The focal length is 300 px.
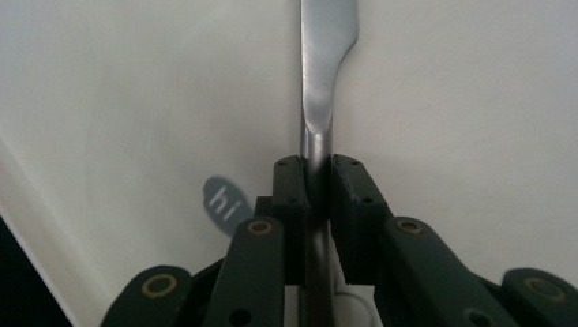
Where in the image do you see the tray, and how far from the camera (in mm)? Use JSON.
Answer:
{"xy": [137, 102], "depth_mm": 131}

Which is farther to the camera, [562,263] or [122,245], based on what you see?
[122,245]

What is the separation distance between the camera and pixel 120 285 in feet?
0.452

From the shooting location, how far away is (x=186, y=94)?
127 mm

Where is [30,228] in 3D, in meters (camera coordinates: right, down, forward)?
(-0.121, 0.031, 0.138)

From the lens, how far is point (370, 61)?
112 mm

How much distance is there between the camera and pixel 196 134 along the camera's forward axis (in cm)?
12.7

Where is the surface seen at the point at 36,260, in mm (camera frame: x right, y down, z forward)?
(-115, 45, 135)

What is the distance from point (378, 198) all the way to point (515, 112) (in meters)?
0.070

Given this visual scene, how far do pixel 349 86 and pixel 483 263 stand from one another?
0.270 ft

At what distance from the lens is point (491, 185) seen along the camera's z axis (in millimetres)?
106

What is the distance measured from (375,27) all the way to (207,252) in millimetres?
114

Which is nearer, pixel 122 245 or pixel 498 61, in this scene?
pixel 498 61

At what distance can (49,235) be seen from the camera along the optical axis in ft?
0.459

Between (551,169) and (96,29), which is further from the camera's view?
(96,29)

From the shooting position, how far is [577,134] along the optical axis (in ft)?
0.329

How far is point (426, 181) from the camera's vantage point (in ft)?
0.363

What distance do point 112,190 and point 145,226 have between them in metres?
0.023
